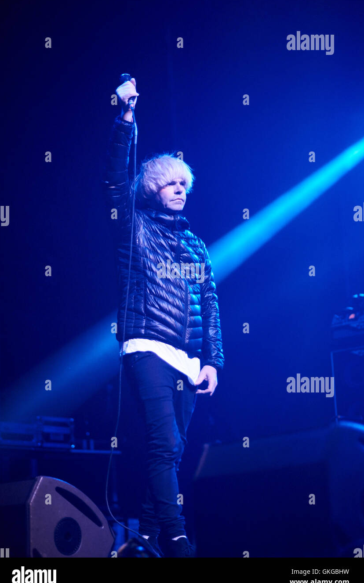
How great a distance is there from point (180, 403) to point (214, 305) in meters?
0.60

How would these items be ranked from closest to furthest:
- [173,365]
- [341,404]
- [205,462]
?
[205,462] → [173,365] → [341,404]

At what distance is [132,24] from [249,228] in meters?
1.83

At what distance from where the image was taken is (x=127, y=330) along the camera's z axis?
8.90 ft

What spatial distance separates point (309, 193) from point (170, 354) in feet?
9.03

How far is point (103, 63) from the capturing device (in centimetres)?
473

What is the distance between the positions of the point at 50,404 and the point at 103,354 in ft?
1.89

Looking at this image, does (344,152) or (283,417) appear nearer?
(283,417)

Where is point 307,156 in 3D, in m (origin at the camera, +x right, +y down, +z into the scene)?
(1.02, -1.09, 5.01)

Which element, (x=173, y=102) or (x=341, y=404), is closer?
(x=341, y=404)

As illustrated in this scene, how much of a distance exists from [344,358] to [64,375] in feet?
7.14

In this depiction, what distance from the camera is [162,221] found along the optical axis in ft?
9.64

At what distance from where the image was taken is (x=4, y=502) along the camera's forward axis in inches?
94.6

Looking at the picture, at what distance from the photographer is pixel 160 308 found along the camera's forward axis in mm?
2746

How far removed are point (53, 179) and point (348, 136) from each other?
2563 mm

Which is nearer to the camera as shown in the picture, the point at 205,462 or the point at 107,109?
the point at 205,462

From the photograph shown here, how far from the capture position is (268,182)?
15.8ft

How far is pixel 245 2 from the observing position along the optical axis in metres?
4.88

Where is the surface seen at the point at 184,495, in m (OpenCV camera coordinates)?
(0.02, 1.34, 4.07)

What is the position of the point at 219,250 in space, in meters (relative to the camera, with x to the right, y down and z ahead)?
(0.28, -0.30, 4.63)

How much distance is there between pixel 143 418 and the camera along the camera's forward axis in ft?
8.55

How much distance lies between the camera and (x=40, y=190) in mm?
4756

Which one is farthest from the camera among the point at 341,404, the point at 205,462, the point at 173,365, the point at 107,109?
the point at 107,109
